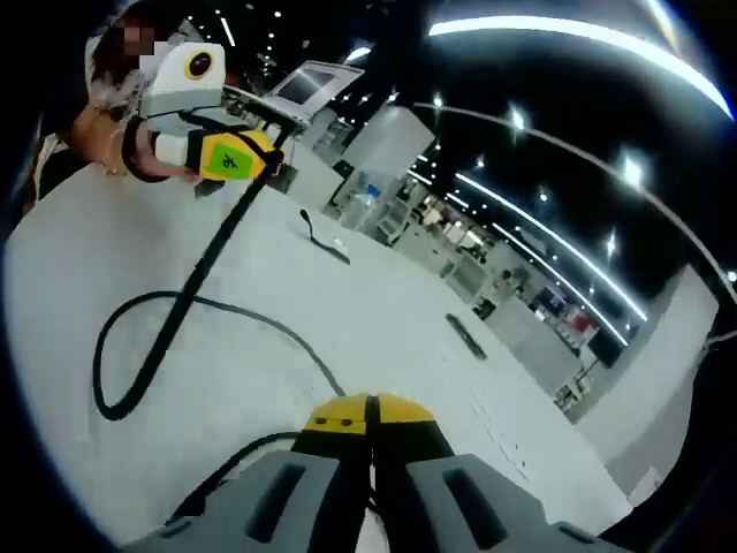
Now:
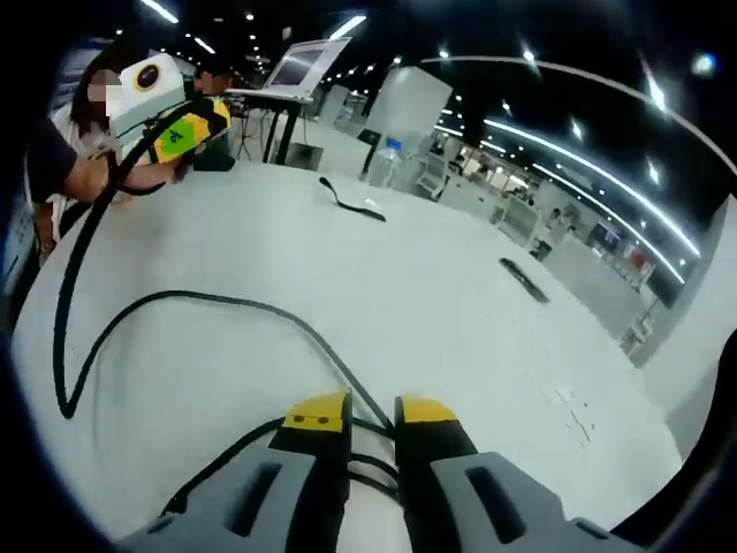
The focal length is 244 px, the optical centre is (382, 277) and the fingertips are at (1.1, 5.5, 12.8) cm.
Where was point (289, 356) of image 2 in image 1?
[284, 374]
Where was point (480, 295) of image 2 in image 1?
[427, 343]
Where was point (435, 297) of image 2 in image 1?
[389, 341]
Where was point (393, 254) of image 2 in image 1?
[355, 296]
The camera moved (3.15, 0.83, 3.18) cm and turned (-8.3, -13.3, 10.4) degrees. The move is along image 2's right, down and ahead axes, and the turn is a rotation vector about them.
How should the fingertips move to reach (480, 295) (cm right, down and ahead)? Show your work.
In image 1: (427, 343)
Lens distortion: too large to triangulate
Estimated depth ~ 33.7 cm
Right of the camera ~ 14.5 cm
Down from the camera ~ 2.7 cm
Offset = (right, down, depth) - fingertips = (14.5, 2.7, 33.7) - (1.1, 5.5, 12.8) = (13.4, -2.8, 20.9) cm
Between the fingers? no
